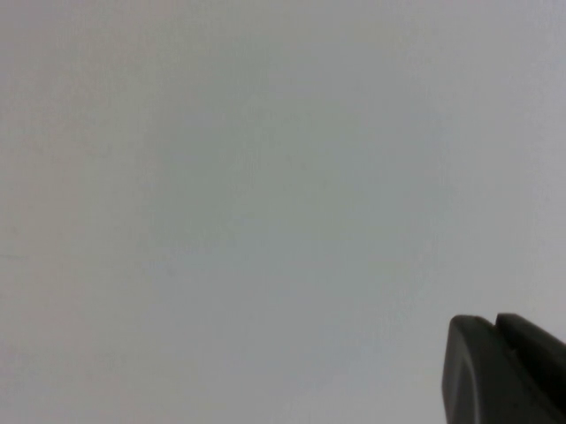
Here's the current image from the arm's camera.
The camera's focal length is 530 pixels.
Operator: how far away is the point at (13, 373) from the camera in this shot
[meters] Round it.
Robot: 0.39 meters
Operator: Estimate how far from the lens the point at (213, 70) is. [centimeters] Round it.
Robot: 36 centimeters
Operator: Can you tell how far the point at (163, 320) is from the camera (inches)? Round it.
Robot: 15 inches
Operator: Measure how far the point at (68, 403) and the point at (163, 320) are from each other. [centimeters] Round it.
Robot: 9 centimeters
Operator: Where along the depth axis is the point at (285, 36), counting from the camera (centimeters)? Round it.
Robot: 36 centimeters
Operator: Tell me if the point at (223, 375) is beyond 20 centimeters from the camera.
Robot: yes
